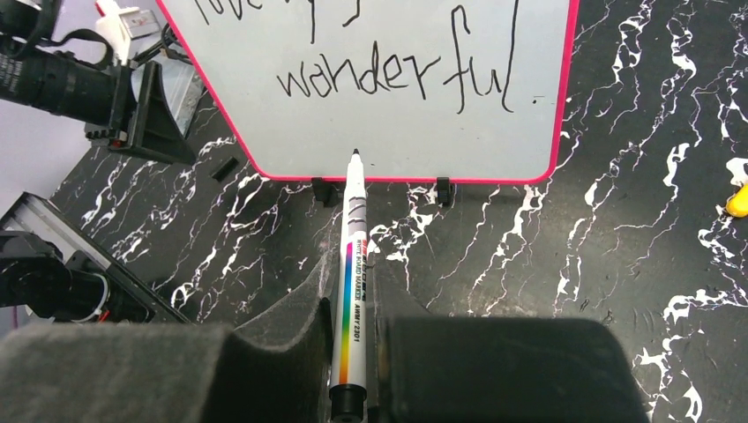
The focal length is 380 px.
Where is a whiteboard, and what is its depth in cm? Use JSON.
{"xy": [419, 81], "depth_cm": 33.4}
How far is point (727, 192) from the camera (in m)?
0.350
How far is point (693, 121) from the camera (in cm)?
38.3
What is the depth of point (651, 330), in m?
0.325
